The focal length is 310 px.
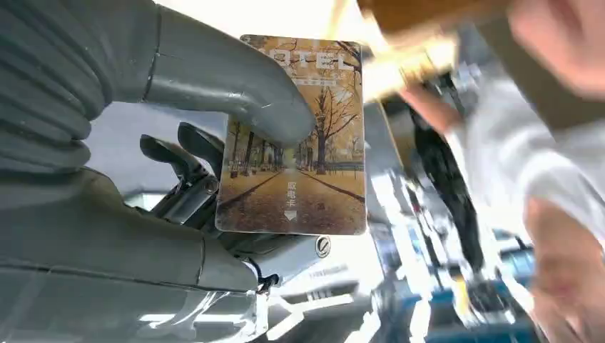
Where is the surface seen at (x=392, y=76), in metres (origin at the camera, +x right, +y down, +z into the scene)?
(0.161, -0.177, 0.557)

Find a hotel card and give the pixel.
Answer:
(292, 177)

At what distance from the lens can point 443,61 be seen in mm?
525

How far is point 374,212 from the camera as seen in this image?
3658 mm

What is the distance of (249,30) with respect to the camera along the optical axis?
348 mm

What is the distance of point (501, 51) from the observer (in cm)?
32.1

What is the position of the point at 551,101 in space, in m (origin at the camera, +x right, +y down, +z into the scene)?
(0.230, -0.067, 0.282)

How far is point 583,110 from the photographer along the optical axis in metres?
0.265

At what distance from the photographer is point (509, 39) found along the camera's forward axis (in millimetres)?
315

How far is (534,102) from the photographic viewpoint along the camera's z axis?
293 millimetres

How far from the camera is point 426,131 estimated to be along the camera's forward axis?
213.9 cm
